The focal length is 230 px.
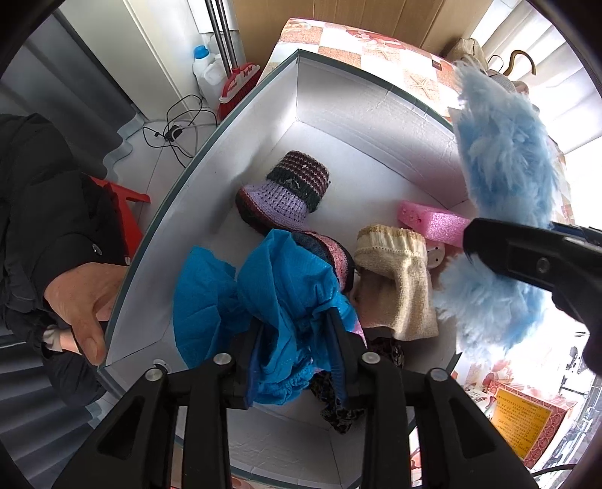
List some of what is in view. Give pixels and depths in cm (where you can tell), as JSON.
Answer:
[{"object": "cream knitted sock", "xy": [395, 275], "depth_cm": 13.2}, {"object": "dark striped cuff", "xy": [290, 188], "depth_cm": 16.6}, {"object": "dark patterned cloth", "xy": [339, 406]}, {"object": "pink foam block", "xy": [433, 222], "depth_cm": 14.5}, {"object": "white-lined cardboard box", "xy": [339, 113], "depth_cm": 17.7}]

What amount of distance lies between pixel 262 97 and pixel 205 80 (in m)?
0.810

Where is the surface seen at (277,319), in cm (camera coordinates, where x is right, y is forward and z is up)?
(-0.7, 9.3, -2.6)

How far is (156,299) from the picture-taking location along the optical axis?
0.157 meters

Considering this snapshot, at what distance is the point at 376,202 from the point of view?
0.215m

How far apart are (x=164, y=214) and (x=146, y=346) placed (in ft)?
0.406

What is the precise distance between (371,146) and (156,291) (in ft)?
0.756

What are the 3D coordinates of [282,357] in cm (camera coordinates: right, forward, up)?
(-0.5, 9.3, -4.4)

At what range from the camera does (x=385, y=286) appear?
0.137 m

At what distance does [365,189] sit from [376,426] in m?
0.209

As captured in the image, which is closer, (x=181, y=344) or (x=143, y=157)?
(x=181, y=344)

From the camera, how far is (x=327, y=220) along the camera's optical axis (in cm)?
21.3

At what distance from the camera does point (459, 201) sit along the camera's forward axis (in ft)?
0.609

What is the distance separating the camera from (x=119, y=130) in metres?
0.711

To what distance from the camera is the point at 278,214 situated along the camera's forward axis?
16.7 centimetres

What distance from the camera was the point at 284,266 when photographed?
10.5 cm

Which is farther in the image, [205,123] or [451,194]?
[205,123]

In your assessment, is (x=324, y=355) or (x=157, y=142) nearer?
(x=324, y=355)
